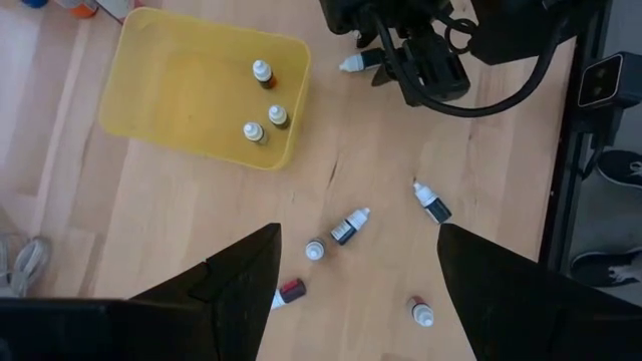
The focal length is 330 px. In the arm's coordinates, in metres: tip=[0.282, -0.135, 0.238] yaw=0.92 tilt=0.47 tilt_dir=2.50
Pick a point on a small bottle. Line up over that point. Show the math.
Small bottle: pixel (342, 234)
Going straight down, the gripper lands at: (335, 228)
Offset right in the picture ≈ 0.006 m
Offset up in the picture ≈ -0.005 m
Picture right, in the arm's axes = (cos(yaw), sin(yaw)) = (cos(0.92), sin(0.92)) = (0.606, 0.796)
Picture up, in the arm's axes = (-sin(yaw), cos(yaw)) = (-0.796, 0.606)
Move = offset right × picture right + offset up × picture up = 0.006 × (0.606, 0.796) + (-0.005) × (-0.796, 0.606) = (0.008, 0.002) m
Target = tip + move = (0.282, -0.135) + (0.008, 0.002) = (0.290, -0.133) m
Length of the move = √(0.008² + 0.002²) = 0.008 m
Already lined up (within 0.02 m)? 0.008 < 0.02, so yes
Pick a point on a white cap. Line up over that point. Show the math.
White cap: pixel (262, 68)
Going straight down, the gripper lands at: (335, 228)
Offset right in the picture ≈ -0.073 m
Offset up in the picture ≈ 0.160 m
Picture right, in the arm's axes = (cos(yaw), sin(yaw)) = (cos(0.92), sin(0.92)) = (0.606, 0.796)
Picture up, in the arm's axes = (-sin(yaw), cos(yaw)) = (-0.796, 0.606)
Move = offset right × picture right + offset up × picture up = -0.073 × (0.606, 0.796) + 0.160 × (-0.796, 0.606) = (-0.172, 0.039) m
Target = tip + move = (0.282, -0.135) + (-0.172, 0.039) = (0.110, -0.096) m
Length of the move = √((-0.172)² + 0.039²) = 0.176 m
Already lined up (within 0.02 m)? 0.176 ≥ 0.02, so no
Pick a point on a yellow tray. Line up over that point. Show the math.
Yellow tray: pixel (184, 95)
Going straight down, the gripper lands at: (335, 228)
Offset right in the picture ≈ -0.174 m
Offset up in the picture ≈ 0.153 m
Picture right, in the arm's axes = (cos(yaw), sin(yaw)) = (cos(0.92), sin(0.92)) = (0.606, 0.796)
Picture up, in the arm's axes = (-sin(yaw), cos(yaw)) = (-0.796, 0.606)
Move = offset right × picture right + offset up × picture up = -0.174 × (0.606, 0.796) + 0.153 × (-0.796, 0.606) = (-0.227, -0.046) m
Target = tip + move = (0.282, -0.135) + (-0.227, -0.046) = (0.055, -0.181) m
Length of the move = √((-0.227)² + (-0.046)²) = 0.232 m
Already lined up (within 0.02 m)? 0.232 ≥ 0.02, so no
